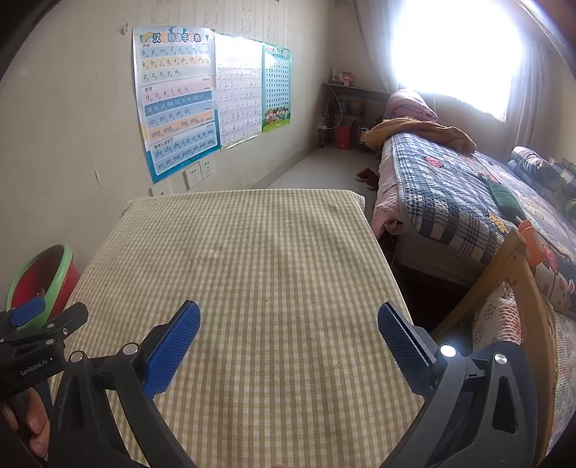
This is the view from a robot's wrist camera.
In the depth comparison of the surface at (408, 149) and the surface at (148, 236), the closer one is the surface at (148, 236).
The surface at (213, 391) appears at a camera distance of 0.177 meters.
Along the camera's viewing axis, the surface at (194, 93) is 0.664 meters out.
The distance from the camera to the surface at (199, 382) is 0.184 meters.
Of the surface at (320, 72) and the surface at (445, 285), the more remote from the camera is the surface at (320, 72).
